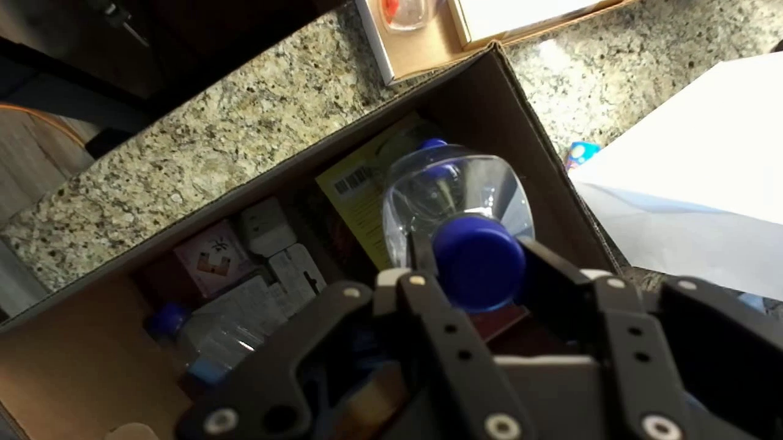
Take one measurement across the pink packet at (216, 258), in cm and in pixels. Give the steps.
True size ≈ 5.9 cm
Edges: (189, 274), (240, 245)
Size in pixels = √((240 − 189)² + (274 − 245)²) = 59 px
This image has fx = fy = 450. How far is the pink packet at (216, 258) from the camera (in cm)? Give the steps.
Depth = focal length × true size ÷ size in pixels = 450 × 5.9 ÷ 59 = 45.0 cm
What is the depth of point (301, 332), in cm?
10.3
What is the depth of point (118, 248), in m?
0.510
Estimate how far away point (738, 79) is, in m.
0.487
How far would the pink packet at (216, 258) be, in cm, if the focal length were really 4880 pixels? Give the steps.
Depth = focal length × true size ÷ size in pixels = 4880 × 5.9 ÷ 59 = 488.0 cm
